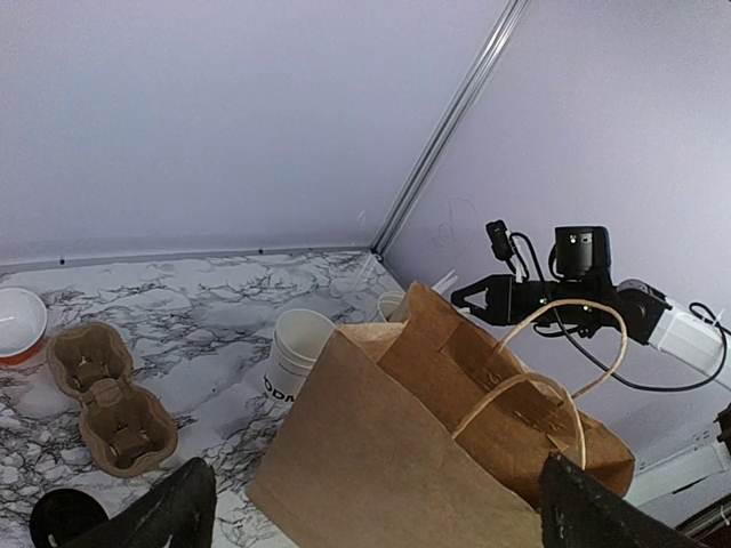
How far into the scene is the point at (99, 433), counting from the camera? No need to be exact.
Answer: 13 in
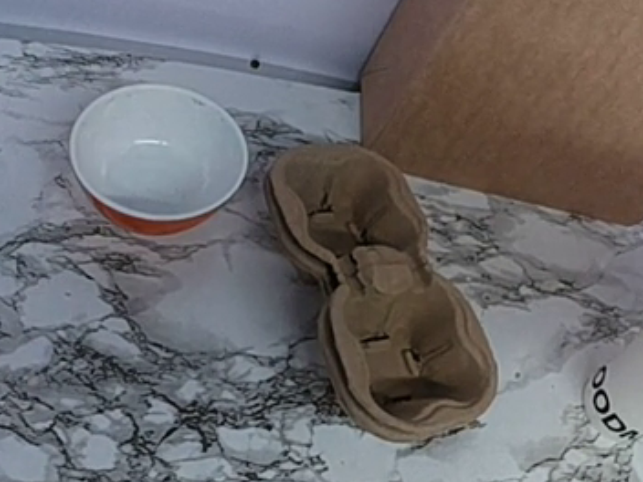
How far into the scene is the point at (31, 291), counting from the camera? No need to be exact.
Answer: 14 in
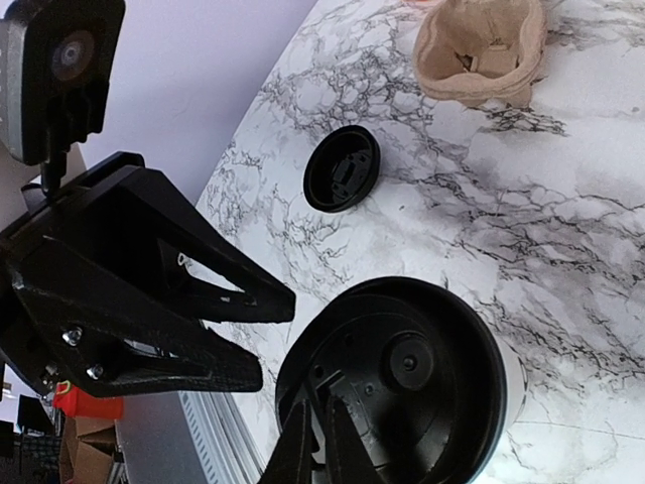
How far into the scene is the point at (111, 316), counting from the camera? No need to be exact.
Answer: 3 in
